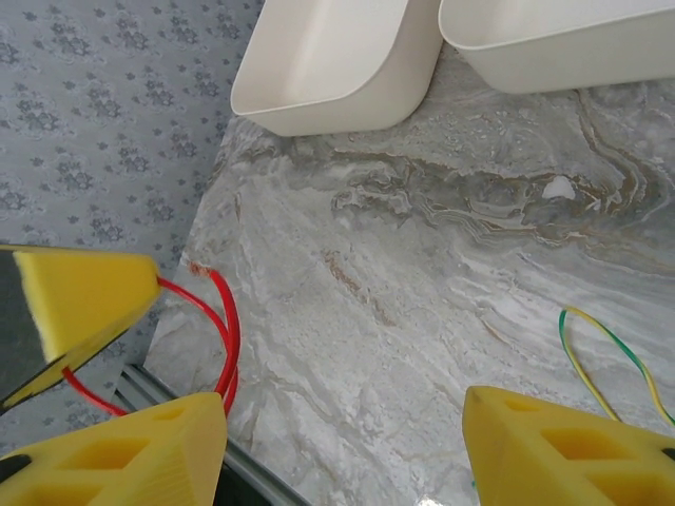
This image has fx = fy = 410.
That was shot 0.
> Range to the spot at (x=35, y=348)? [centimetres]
12.4 cm
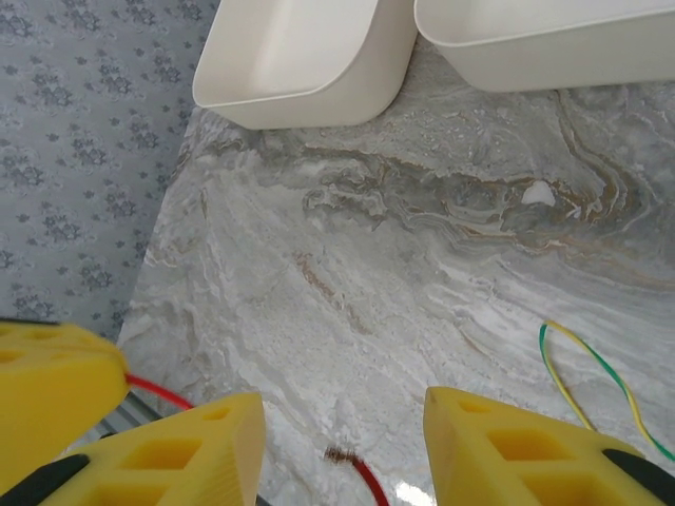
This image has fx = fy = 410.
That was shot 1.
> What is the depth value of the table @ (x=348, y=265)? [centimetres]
36.8 cm
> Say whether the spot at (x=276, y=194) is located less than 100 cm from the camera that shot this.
yes
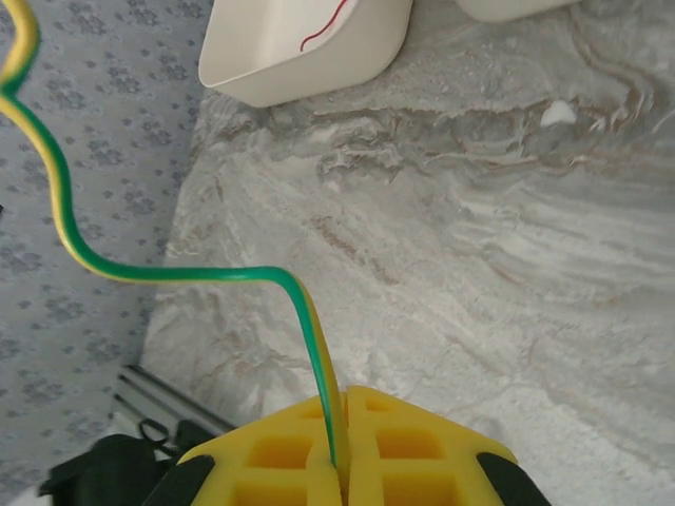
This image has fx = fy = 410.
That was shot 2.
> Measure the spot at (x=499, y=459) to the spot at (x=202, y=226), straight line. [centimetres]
53.9 cm
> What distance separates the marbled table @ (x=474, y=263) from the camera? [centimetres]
28.9 cm
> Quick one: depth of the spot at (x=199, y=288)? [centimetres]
52.7 cm
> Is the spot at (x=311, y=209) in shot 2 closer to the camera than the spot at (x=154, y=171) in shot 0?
yes
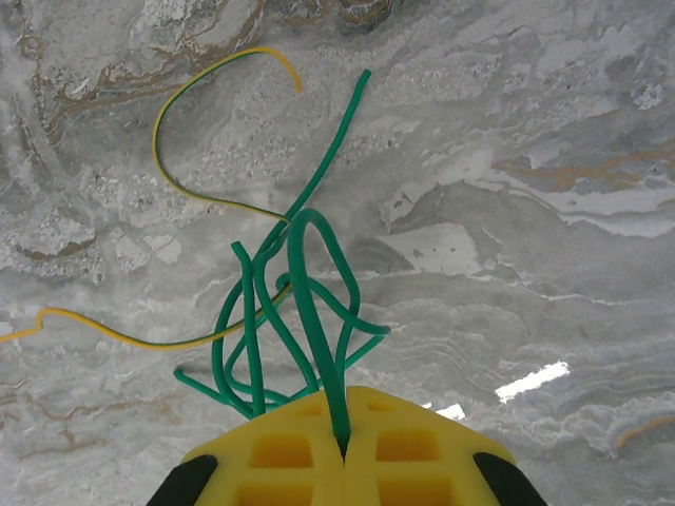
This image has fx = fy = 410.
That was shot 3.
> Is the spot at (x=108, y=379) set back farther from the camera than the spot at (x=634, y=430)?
yes
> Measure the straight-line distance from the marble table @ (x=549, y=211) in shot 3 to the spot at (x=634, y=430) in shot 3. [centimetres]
8.8 cm
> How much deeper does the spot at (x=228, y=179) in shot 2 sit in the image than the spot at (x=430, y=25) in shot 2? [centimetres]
17.5 cm
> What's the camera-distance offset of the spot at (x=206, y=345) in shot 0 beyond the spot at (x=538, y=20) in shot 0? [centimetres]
18.5 cm
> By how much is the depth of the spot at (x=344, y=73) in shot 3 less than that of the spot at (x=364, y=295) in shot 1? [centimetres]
19.4 cm
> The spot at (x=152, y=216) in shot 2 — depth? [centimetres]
66.1 cm
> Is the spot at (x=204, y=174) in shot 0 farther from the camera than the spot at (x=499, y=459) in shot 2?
yes
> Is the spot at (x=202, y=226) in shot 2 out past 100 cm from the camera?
no
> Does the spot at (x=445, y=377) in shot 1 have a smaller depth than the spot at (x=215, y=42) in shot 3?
no
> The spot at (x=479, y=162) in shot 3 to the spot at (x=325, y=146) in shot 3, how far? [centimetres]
5.8 cm
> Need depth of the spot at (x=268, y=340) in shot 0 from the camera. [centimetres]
44.7 cm
